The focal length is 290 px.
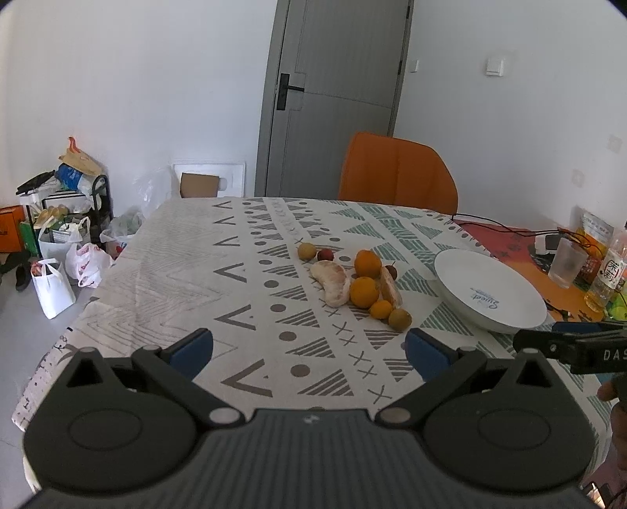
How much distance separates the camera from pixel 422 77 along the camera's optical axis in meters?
1.42

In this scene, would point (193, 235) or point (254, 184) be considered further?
point (254, 184)

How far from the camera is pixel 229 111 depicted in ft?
5.03

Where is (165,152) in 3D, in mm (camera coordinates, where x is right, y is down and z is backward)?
(-898, -674, -1556)

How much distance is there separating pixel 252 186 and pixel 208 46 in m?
0.96

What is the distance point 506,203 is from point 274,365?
1161 mm

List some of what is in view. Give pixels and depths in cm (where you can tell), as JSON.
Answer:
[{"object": "bottle", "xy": [609, 274]}, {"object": "patterned tablecloth", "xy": [243, 274], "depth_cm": 38.3}, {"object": "cup", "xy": [566, 266]}, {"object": "white plate", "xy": [510, 313], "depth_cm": 37.1}, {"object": "orange chair", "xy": [396, 172], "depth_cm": 97.8}]

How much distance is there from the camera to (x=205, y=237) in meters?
0.46

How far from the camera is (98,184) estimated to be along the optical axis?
1.39m

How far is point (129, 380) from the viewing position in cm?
7.8

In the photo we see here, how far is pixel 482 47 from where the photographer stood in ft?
3.03

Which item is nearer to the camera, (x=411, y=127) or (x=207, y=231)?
(x=207, y=231)

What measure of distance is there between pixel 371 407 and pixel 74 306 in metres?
1.56

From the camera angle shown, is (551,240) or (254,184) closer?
(551,240)

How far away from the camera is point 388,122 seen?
5.855ft

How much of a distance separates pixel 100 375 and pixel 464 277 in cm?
49.3

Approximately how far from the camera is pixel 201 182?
5.481 ft

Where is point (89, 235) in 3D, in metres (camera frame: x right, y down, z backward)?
(-1.283, -0.151, -1.331)
